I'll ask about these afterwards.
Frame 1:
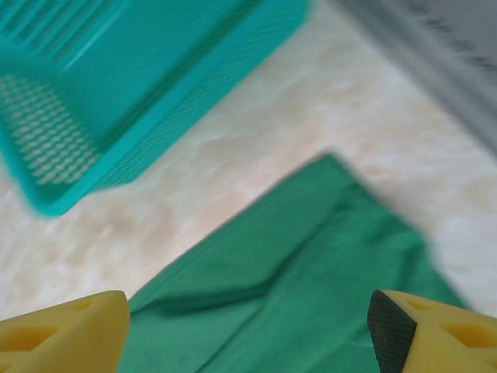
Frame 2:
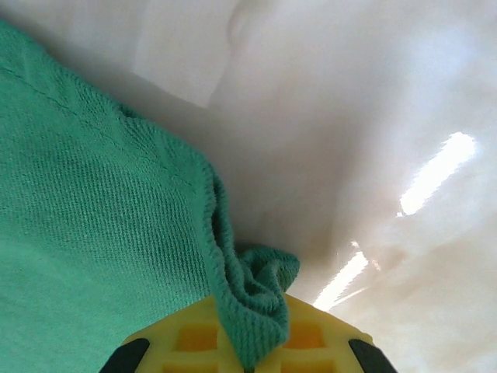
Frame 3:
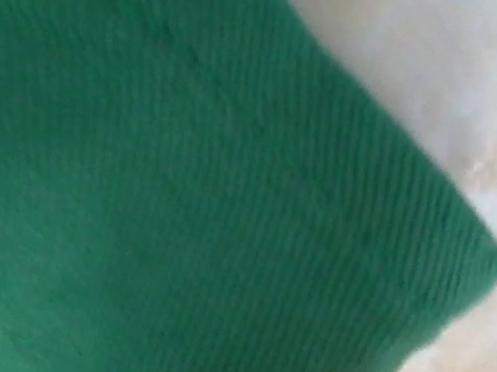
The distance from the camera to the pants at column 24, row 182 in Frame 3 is 9 cm.
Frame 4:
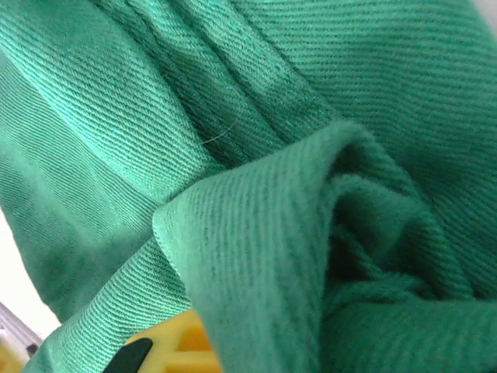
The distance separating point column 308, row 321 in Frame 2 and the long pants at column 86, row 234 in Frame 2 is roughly 8 cm.
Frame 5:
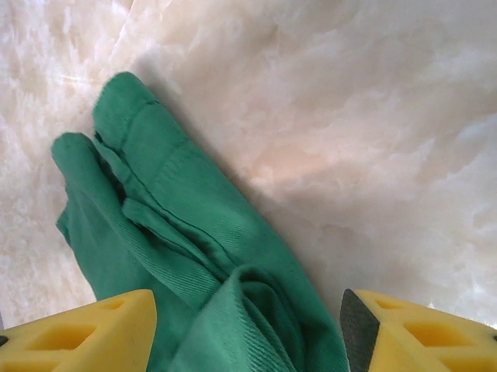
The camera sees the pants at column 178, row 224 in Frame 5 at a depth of 20 cm.
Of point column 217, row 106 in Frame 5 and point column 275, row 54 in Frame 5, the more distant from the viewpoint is point column 217, row 106 in Frame 5.
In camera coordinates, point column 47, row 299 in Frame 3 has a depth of 9 cm.
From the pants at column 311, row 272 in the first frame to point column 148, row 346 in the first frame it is 20 cm.
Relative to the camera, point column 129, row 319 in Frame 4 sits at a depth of 10 cm.
